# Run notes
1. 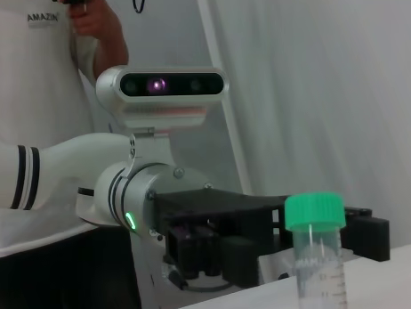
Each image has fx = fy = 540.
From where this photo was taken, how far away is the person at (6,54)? 93 centimeters.
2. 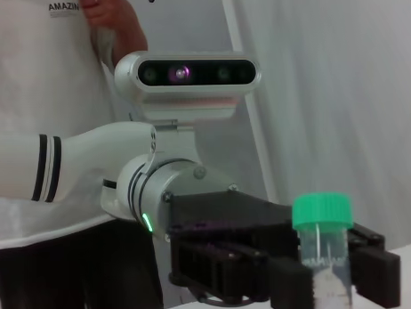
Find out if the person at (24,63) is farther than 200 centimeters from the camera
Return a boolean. False
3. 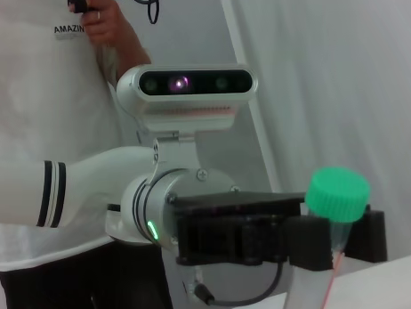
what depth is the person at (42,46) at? 97 centimeters.
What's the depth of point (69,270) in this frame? 101 centimeters.
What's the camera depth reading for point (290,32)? 127 centimeters.
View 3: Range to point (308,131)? 132 centimeters.
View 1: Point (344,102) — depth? 98 centimeters.
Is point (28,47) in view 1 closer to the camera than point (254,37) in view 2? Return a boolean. True
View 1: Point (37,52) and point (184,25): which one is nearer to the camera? Point (37,52).
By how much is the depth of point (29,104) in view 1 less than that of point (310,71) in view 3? 25 centimeters.
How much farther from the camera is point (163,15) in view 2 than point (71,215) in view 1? 78 centimeters.
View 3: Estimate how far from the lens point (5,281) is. 102 centimeters.
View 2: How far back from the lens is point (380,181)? 100 centimeters.
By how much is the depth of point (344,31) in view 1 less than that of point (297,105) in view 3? 43 centimeters.
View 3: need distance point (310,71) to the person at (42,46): 58 centimeters.
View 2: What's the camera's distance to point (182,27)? 177 centimeters.
